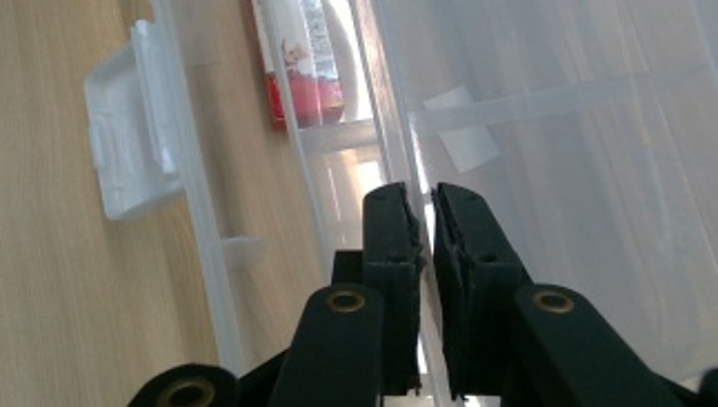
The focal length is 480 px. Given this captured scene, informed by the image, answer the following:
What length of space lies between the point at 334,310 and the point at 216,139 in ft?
0.743

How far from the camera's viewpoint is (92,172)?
26.2cm

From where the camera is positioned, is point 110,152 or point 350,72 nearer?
point 110,152

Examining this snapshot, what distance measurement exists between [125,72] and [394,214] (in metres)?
0.166

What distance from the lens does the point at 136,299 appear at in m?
0.254

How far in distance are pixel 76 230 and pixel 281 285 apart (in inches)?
4.31

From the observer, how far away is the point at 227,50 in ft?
0.947

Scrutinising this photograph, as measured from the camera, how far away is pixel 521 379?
0.070m

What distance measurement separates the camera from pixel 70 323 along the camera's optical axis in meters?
0.246

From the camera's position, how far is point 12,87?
263mm

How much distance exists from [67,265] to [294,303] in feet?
0.383

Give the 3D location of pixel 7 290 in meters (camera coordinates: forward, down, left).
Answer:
(0.244, 0.043, 0.174)

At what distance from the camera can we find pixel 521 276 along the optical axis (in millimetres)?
78

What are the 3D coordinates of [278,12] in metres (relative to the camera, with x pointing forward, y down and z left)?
(0.265, -0.105, 0.044)

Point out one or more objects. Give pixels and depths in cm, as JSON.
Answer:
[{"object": "red packet", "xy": [296, 36], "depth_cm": 26.4}]

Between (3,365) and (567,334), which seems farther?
(3,365)

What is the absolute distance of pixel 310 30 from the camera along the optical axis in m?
0.266

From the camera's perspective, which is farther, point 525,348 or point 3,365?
point 3,365
